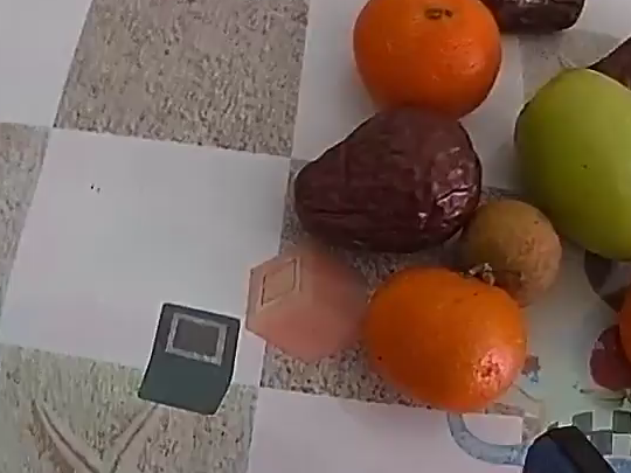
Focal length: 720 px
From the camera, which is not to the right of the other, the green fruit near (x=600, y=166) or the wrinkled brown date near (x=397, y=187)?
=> The wrinkled brown date
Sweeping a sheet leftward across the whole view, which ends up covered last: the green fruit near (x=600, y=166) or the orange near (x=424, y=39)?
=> The orange
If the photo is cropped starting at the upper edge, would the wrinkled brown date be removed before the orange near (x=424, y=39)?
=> No
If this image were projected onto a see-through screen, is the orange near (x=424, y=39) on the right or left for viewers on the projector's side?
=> Right
